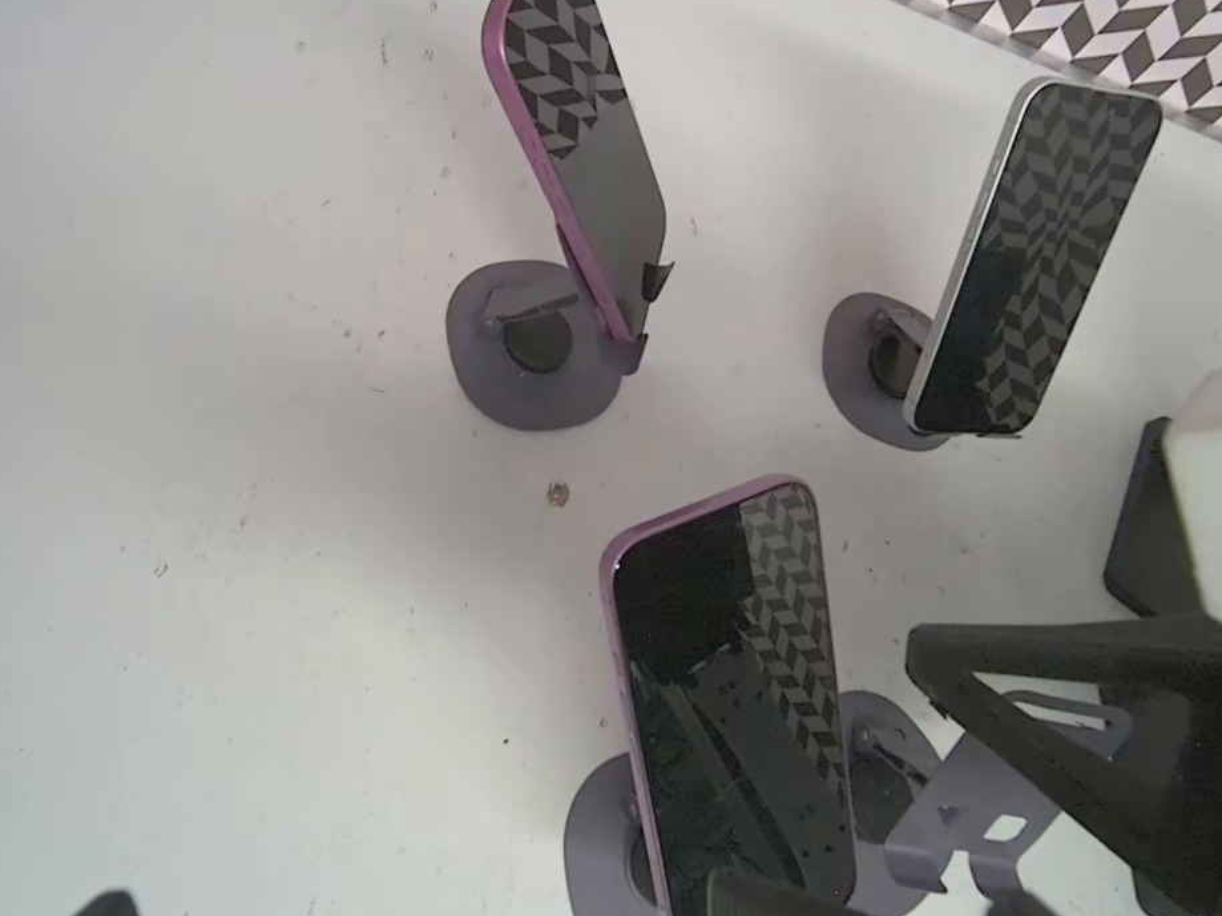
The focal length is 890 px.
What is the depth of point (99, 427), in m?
0.36
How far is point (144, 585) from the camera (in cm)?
34.6
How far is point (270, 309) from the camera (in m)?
0.40
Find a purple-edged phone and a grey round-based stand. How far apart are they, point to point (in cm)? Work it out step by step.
Purple-edged phone: at (549, 64), depth: about 30.5 cm
Grey round-based stand: at (868, 330), depth: about 47.7 cm
Gap across the image: about 18.7 cm
Depth gap = 47.7 - 30.5 = 17.2 cm
Total distance = sqrt(gap across the image^2 + depth gap^2) = sqrt(18.7^2 + 17.2^2) = 25.4 cm
